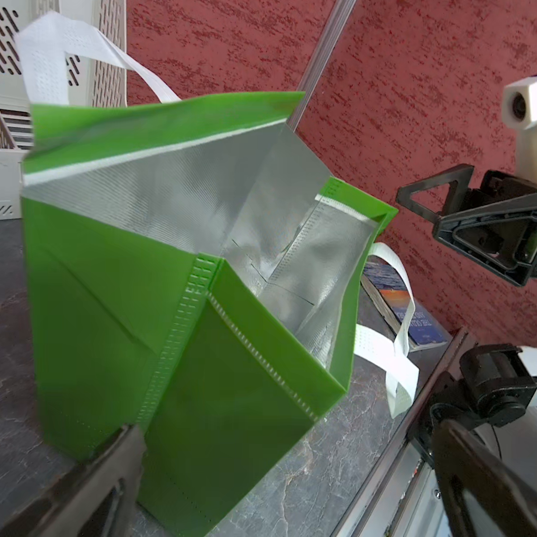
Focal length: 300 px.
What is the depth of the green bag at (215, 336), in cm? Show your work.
Physical size ≈ 22.9 cm
Endpoints: (203, 97), (225, 514)
Size in pixels = √((225 − 203)² + (514 − 97)²) = 418 px
Depth = focal length × physical size ÷ size in pixels = 300 × 22.9 ÷ 418 = 16.4 cm
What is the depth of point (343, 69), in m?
0.826
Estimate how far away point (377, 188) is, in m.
0.827
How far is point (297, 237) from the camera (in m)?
0.318
